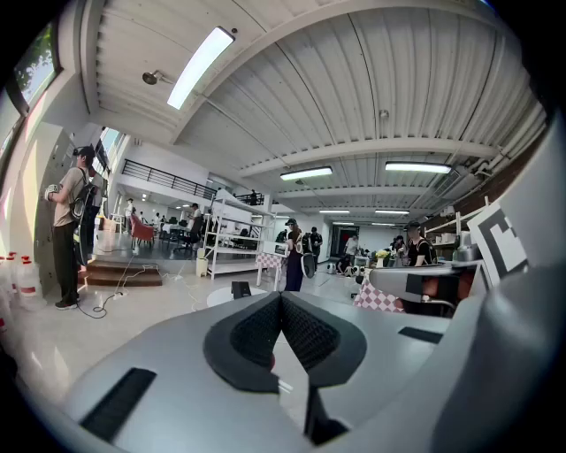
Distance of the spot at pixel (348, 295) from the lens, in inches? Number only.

104.7

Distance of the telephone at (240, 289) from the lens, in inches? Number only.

32.2

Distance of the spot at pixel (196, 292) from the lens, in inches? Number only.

74.5

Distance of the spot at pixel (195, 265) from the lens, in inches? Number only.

109.9

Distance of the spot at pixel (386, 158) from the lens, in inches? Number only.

79.3

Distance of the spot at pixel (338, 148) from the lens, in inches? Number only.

78.7

